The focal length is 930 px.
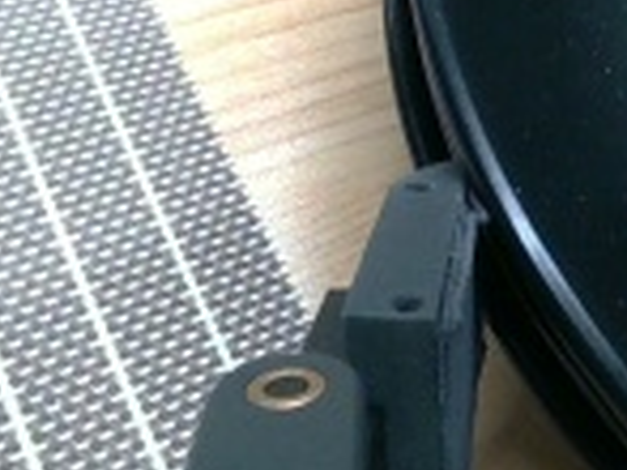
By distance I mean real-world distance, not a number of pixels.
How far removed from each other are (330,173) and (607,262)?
5.3 centimetres

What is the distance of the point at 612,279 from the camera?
0.353 feet

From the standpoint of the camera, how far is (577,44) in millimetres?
140

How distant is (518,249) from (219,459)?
0.039 metres

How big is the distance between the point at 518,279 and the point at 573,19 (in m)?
0.067

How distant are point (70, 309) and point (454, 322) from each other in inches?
2.85

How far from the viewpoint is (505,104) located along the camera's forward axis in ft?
0.371

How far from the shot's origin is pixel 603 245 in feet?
0.370

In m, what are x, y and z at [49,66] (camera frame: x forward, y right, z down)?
(0.151, -0.038, -0.025)

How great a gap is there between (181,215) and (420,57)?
0.049m

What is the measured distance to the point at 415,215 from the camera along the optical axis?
88mm

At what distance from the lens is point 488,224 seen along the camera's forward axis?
93 millimetres

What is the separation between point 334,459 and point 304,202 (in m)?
0.086

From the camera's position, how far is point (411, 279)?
7.7 cm

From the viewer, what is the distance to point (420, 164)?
108 mm

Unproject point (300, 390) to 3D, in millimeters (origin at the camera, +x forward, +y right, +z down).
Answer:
(71, -1, 11)

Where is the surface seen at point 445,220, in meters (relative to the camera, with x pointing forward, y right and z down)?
(0.087, 0.012, -0.001)

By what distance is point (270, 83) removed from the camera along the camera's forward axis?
0.155 meters
